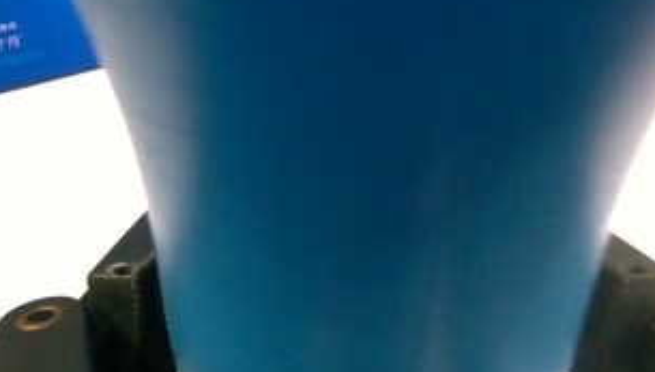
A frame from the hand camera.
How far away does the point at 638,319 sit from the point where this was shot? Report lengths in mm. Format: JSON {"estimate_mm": 71}
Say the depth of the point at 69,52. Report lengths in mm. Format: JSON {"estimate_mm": 297}
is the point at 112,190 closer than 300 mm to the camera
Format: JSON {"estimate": true}
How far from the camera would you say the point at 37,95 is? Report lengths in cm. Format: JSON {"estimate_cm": 28.5}
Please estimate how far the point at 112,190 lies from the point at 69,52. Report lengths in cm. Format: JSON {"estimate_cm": 14.1}
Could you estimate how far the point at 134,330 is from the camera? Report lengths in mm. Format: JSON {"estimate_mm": 69}
